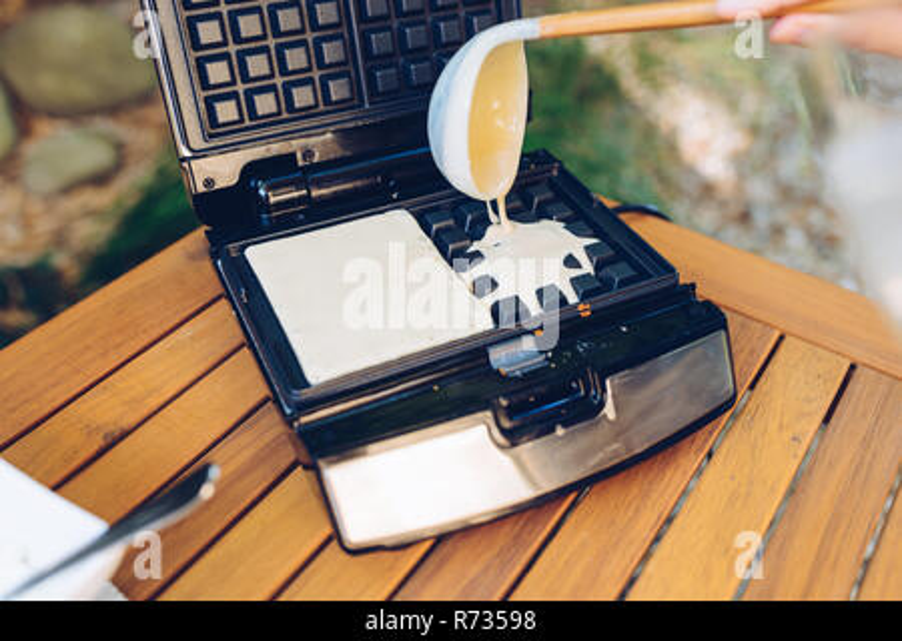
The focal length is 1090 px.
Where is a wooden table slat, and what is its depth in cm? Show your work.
Location: (634, 501)
Edge pixels: (552, 597), (774, 331)
Span in the image = √((774 − 552)² + (597 − 331)²) = 346 px
Real span ≈ 17.8 cm
Depth = focal length × real span ÷ span in the image = 1090 × 17.8 ÷ 346 = 56.1 cm
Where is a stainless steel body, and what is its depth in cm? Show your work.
Location: (520, 471)
Edge pixels: (335, 515), (732, 379)
Span in the image = √((732 − 335)² + (515 − 379)²) = 420 px
Real span ≈ 20.5 cm
Depth = focal length × real span ÷ span in the image = 1090 × 20.5 ÷ 420 = 53.2 cm
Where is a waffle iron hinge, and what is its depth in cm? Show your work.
Location: (341, 183)
Edge pixels: (257, 199), (433, 165)
Span in the image = √((433 − 257)² + (199 − 165)²) = 179 px
Real span ≈ 11.0 cm
Depth = focal length × real span ÷ span in the image = 1090 × 11.0 ÷ 179 = 67.0 cm
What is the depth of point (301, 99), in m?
0.66
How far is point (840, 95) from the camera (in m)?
0.36
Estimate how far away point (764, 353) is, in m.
0.65
